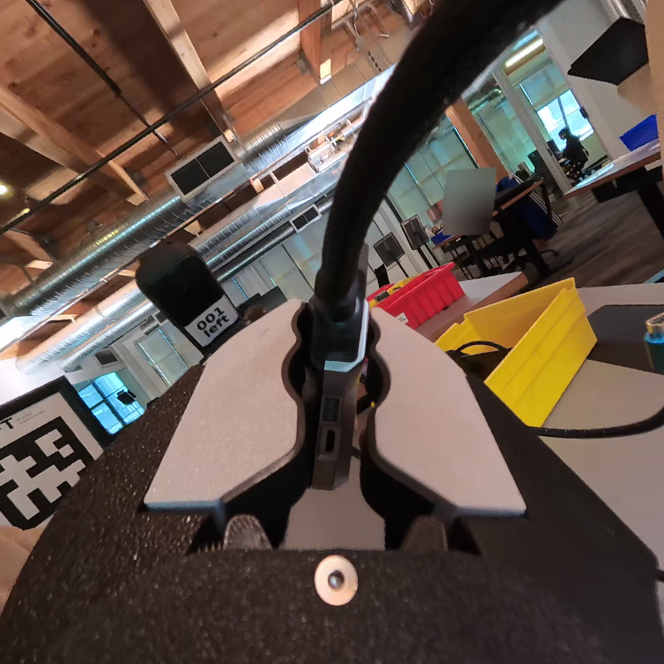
(1) Of the red bin at <419, 298> and pixel <659, 336>, which one is farther from the camera? Answer in JSON.
Solution: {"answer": "red bin at <419, 298>"}
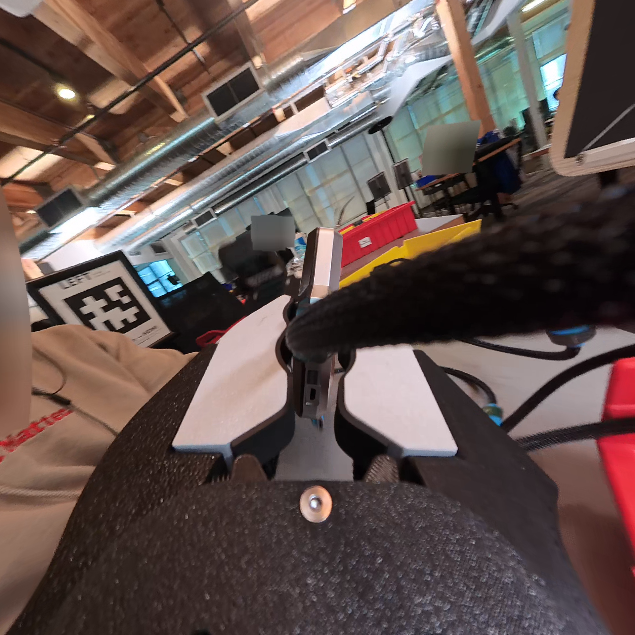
(2) Of pixel <322, 72> and the HDMI switch at <321, 271>, which one is farther from the camera? Answer in JSON.
Solution: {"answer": "pixel <322, 72>"}
